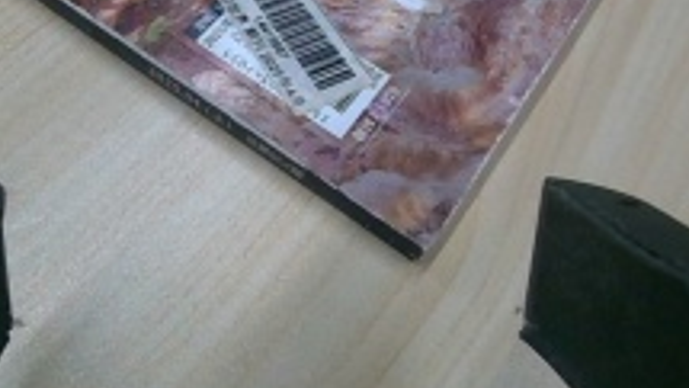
Find the distance between the spot at (49, 43) and the camera. I need it in inches. Number only. -> 5.3
Could you check which is nearer to the camera, the spot at (610, 210) or the spot at (219, 133)? -> spot at (610, 210)
what is distance of the spot at (190, 1) to the camera
I need it in inches. Number only. -> 5.5
what depth is the spot at (52, 238) at
I need it in inches. Number only. -> 4.7
In this picture, how far from the camera is the spot at (469, 52) in inches? Number only. -> 6.0
distance the spot at (190, 1) and the spot at (52, 238)
I need it in inches. Number only. -> 2.2
